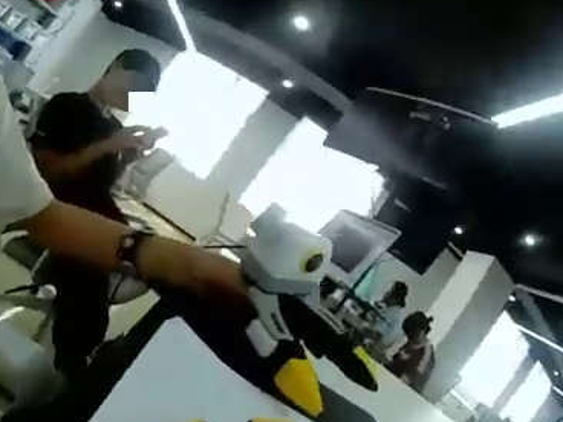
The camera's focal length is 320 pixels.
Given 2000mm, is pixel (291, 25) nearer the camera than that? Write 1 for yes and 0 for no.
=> 0
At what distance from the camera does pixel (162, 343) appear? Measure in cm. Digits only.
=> 19.1
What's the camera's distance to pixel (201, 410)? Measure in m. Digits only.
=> 0.151
